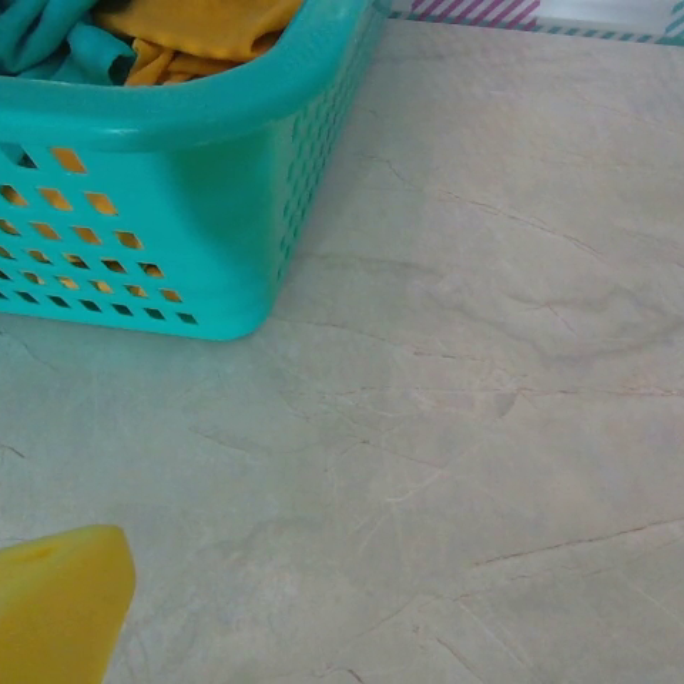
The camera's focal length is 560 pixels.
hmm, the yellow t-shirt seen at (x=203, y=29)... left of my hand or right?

Left.

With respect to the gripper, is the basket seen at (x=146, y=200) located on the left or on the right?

Left.

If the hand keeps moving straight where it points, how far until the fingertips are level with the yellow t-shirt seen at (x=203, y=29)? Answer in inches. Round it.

About 6 inches.

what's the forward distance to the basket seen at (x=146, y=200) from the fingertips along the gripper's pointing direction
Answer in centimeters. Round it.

About 5 centimeters.

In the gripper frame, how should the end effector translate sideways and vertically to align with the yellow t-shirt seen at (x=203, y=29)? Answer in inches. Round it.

3 inches to the left, 3 inches up.

